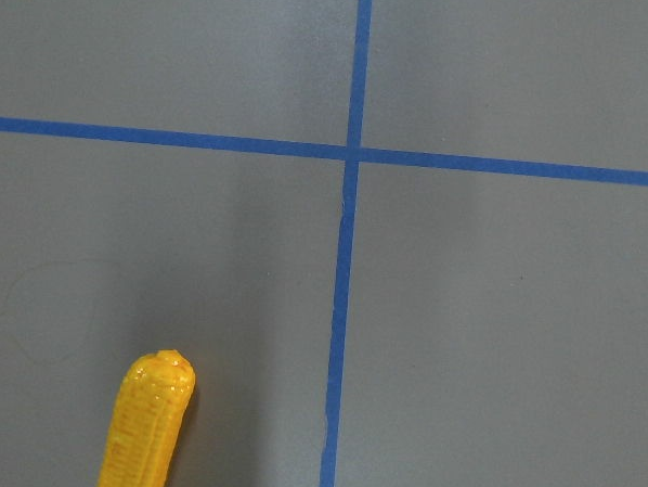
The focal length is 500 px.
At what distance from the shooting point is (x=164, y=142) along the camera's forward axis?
14.24 inches

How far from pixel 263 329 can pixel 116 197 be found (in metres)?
0.141

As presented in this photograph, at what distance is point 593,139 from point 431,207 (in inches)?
5.25

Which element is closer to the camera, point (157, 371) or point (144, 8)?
point (157, 371)

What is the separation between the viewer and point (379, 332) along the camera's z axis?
14.08 inches

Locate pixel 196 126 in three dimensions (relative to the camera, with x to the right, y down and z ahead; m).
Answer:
(-0.092, -0.085, 0.363)

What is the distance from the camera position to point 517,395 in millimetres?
358

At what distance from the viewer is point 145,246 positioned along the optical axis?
357 millimetres

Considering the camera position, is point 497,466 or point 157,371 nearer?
point 157,371

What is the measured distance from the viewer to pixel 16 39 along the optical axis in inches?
14.29

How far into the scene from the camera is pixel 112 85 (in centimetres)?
36.3

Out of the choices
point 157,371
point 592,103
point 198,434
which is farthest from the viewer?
point 592,103

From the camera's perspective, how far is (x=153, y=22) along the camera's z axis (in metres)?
0.367

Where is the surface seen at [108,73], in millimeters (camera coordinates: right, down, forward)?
(-156, -124, 364)

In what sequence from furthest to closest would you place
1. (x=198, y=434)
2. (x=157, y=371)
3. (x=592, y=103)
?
1. (x=592, y=103)
2. (x=198, y=434)
3. (x=157, y=371)

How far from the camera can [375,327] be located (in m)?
0.358

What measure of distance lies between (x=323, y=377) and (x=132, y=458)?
0.133 m

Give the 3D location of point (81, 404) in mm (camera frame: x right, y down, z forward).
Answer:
(-168, 112, 349)

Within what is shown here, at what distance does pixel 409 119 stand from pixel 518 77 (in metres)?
0.089

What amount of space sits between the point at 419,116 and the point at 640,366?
243 mm

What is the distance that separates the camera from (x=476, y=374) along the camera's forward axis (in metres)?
0.358

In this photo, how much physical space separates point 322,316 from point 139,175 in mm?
166

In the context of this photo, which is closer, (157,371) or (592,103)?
(157,371)
